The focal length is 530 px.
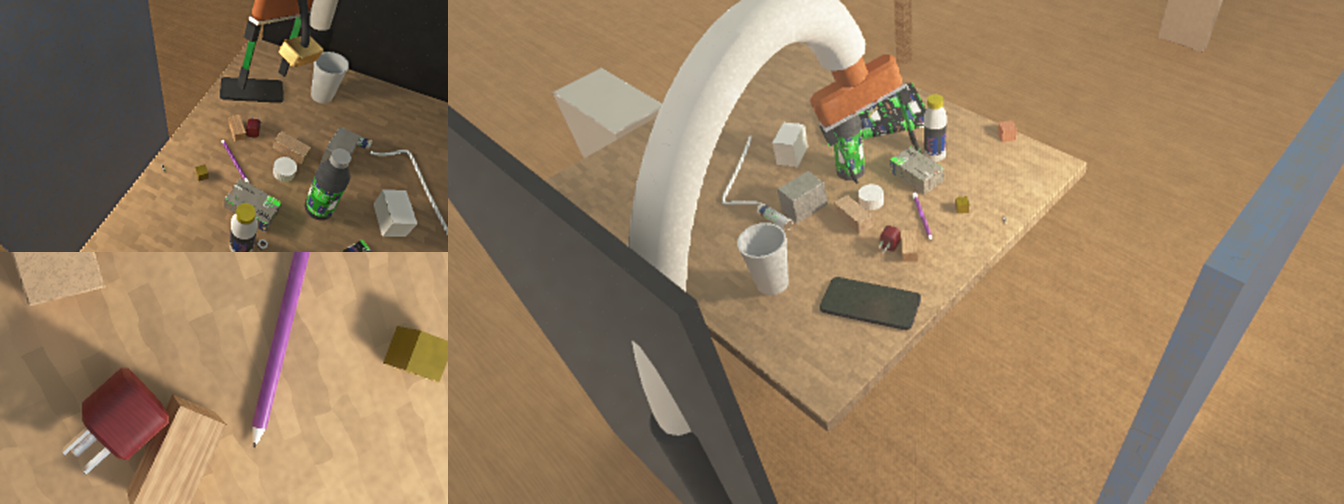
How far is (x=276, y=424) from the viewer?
0.277m

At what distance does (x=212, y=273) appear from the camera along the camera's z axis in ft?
0.828

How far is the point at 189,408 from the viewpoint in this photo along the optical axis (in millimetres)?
242

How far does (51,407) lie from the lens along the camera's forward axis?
9.68 inches

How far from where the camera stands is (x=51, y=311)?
0.237m
